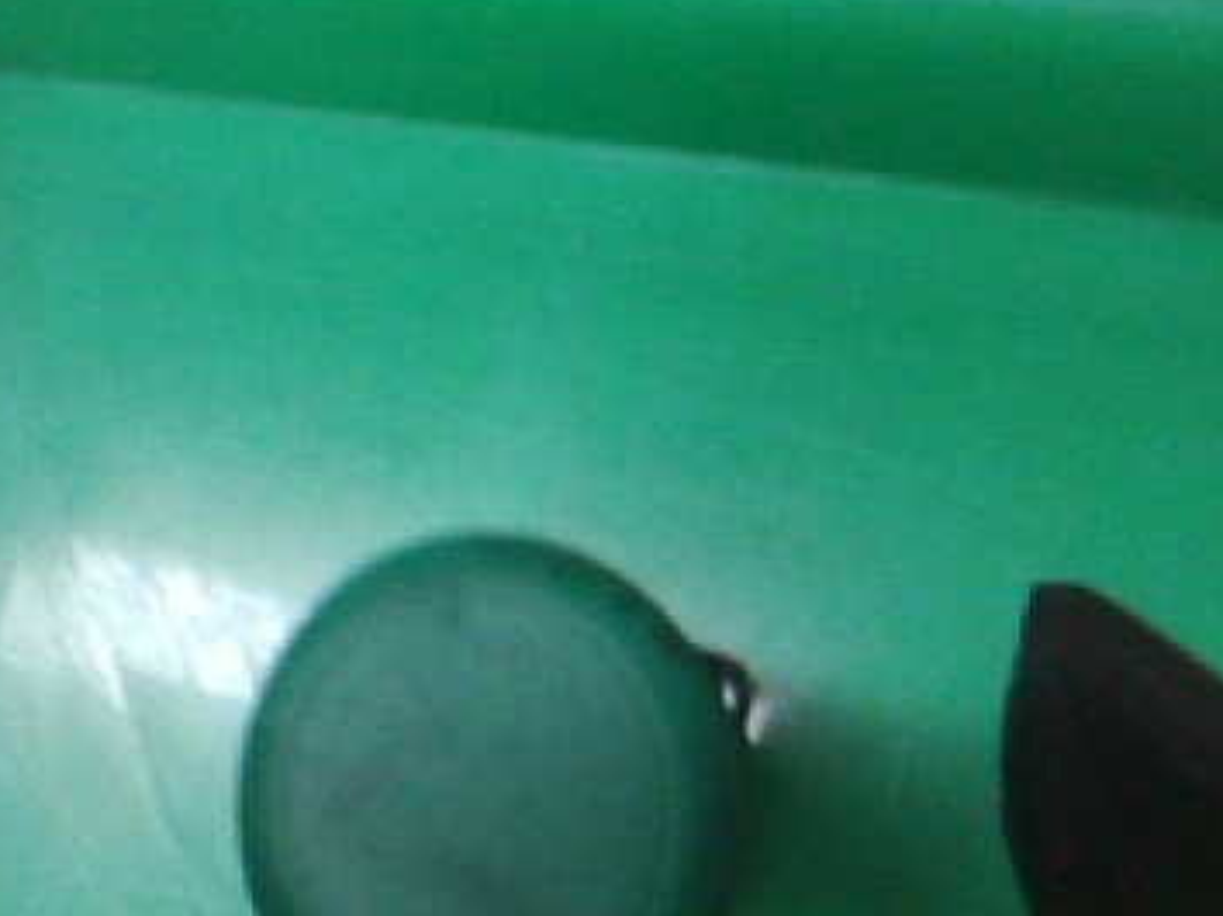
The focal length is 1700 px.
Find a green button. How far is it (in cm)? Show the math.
Pixel: (495, 758)
Edge pixels: (244, 784), (738, 839)
Size in pixels = √((738 - 244)² + (839 - 784)²) = 497 px
Real size ≈ 3.8 cm
Depth = focal length · real size / size in pixels = 1700 · 3.8 / 497 = 13.0 cm
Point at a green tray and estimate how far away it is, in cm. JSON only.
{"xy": [855, 292], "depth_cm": 21.4}
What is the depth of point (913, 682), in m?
0.200
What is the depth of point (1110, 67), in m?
0.193
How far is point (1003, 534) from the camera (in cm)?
20.3
